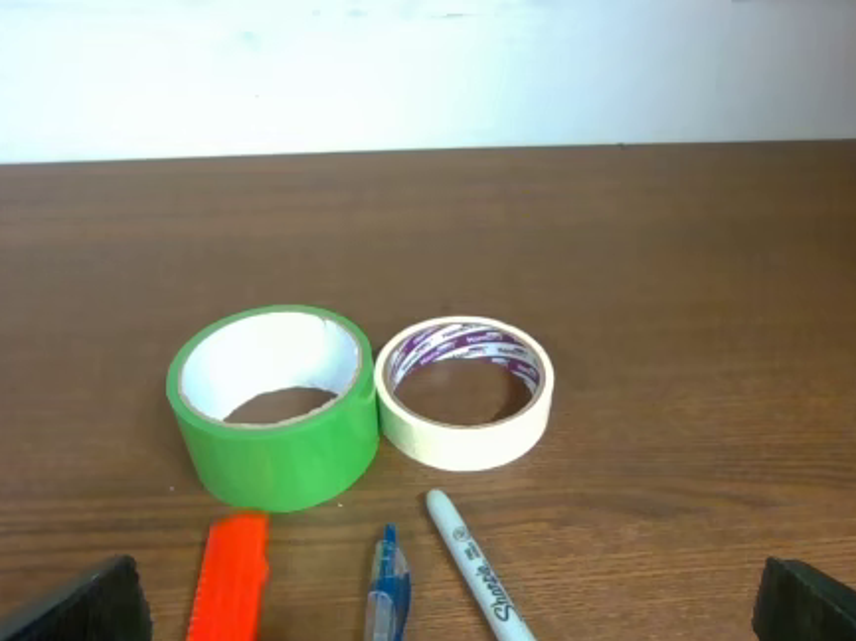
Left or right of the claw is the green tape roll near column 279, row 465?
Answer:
left
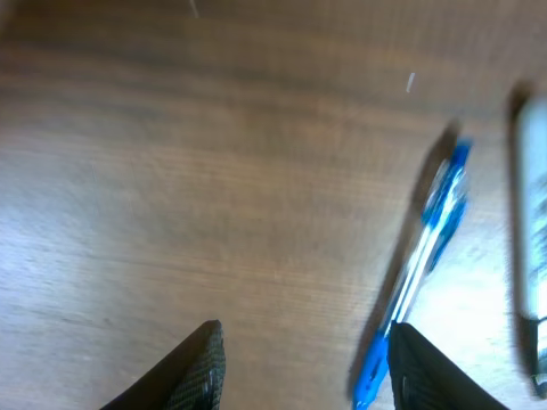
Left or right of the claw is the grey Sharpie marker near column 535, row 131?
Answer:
right
